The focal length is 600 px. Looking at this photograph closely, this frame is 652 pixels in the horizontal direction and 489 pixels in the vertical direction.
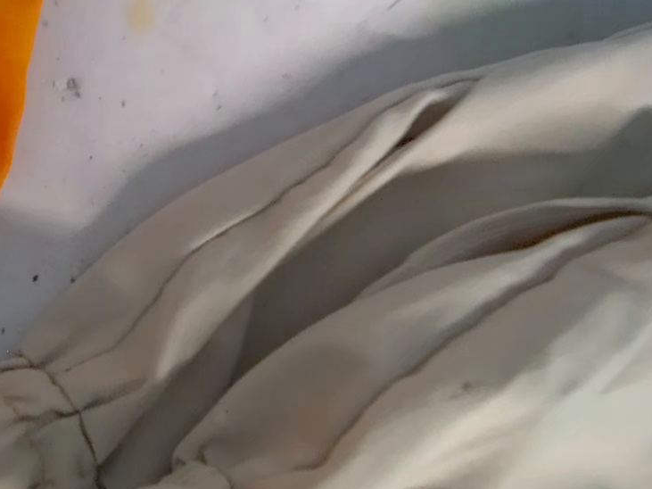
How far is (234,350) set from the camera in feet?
0.472

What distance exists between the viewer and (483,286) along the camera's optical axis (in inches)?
6.36

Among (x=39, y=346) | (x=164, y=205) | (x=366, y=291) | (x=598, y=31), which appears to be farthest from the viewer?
(x=598, y=31)

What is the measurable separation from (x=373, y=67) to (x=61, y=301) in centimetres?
9.9

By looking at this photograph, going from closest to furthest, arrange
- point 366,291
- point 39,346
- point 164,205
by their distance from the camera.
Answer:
point 39,346 → point 164,205 → point 366,291

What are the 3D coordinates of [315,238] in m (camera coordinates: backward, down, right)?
(-0.157, -0.001, -0.004)

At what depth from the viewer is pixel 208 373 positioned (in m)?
0.137

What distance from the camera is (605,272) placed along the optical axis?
0.576 feet

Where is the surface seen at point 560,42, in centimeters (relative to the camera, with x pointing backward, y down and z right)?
(-20.5, -5.3, 6.2)

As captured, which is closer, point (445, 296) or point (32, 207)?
point (32, 207)

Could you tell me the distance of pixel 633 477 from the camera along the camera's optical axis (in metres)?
0.223

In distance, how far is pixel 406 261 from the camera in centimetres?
16.9

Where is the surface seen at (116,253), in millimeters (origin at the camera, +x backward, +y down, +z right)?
(-129, 2, -47)

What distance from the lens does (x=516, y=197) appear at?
0.189 metres

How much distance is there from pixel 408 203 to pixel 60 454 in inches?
4.16

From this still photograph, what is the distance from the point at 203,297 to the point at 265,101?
53 mm

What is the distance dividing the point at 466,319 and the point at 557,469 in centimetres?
7.2

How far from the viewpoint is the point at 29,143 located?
0.409 feet

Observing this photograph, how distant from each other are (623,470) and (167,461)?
15.2 centimetres

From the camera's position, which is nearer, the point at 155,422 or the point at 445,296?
the point at 155,422

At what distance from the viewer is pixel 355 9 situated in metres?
0.166

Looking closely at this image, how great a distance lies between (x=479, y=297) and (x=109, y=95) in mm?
99

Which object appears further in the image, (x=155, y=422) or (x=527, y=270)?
(x=527, y=270)
